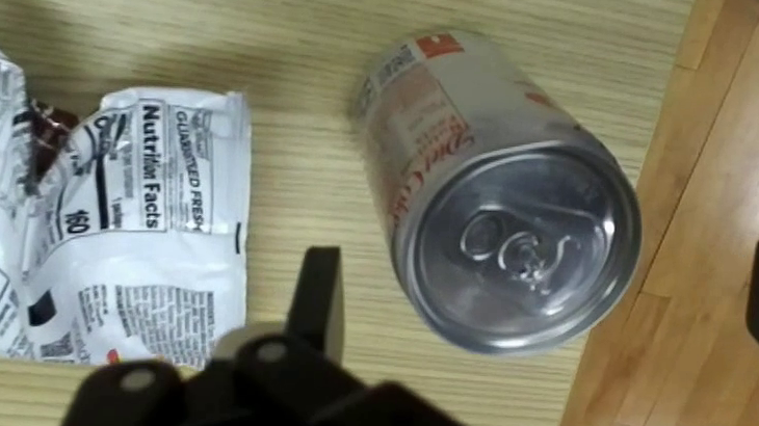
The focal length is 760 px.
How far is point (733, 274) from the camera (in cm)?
121.4
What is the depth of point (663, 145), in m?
1.101
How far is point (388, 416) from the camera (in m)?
0.091
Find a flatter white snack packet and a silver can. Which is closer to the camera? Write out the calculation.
Flatter white snack packet: at (71, 267), depth: about 23.4 cm
Silver can: at (505, 200), depth: about 16.3 cm
Comparison: 16.3 < 23.4
Closer: silver can
